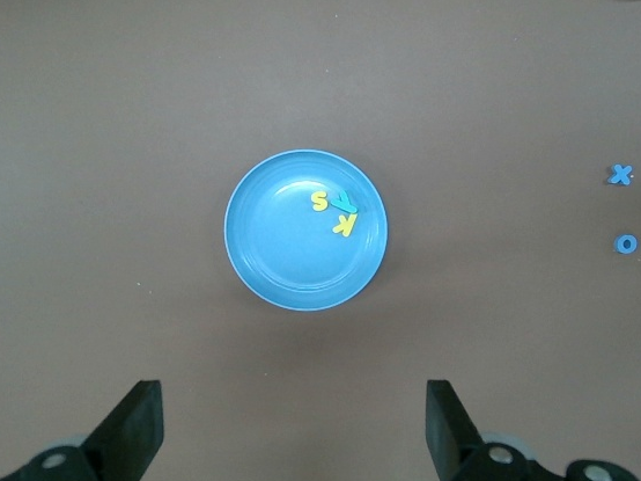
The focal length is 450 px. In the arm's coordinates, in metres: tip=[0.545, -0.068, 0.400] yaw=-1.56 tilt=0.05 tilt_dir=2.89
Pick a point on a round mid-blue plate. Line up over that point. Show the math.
Round mid-blue plate: pixel (306, 220)
Going straight down, the gripper lands at: (320, 226)
Error right in the image ≈ -0.018 m
Error up in the image ≈ 0.007 m
Image right, in the arm's axes = (cos(yaw), sin(yaw)) = (cos(-1.56), sin(-1.56)) = (0.011, -1.000)
Image up, in the arm's axes = (-sin(yaw), cos(yaw)) = (1.000, 0.011)
Move = error right · image right + error up · image up = -0.018 · (0.011, -1.000) + 0.007 · (1.000, 0.011) = (0.007, 0.018) m
New position = tip + move = (0.545, -0.068) + (0.007, 0.018) = (0.552, -0.050) m
Length of the move = √(0.007² + 0.018²) = 0.019 m
Lined up to begin with (within 0.02 m)? 0.019 < 0.02, so yes
